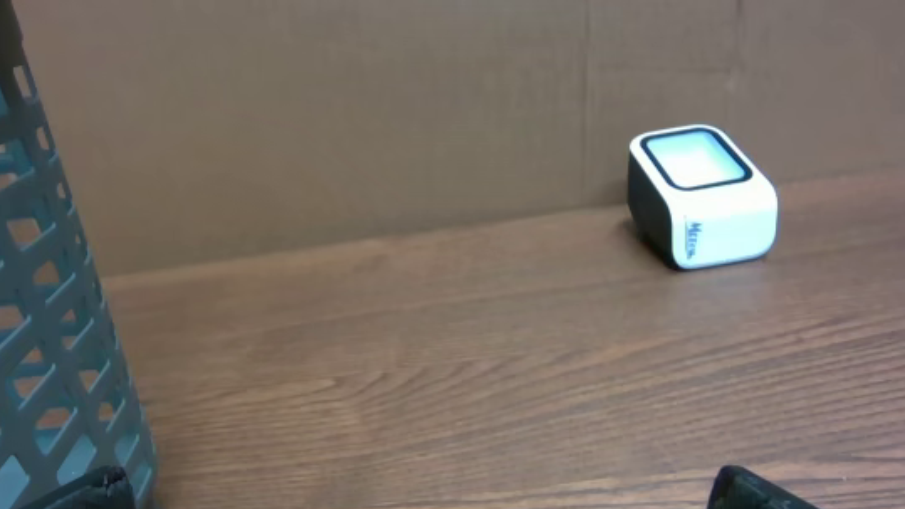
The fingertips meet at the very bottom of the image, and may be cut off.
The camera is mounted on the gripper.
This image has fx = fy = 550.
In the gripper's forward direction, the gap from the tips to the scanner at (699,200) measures 36.2 cm.
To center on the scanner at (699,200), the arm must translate right.
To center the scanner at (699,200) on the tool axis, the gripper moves 23.4 cm right and 4.6 cm down.
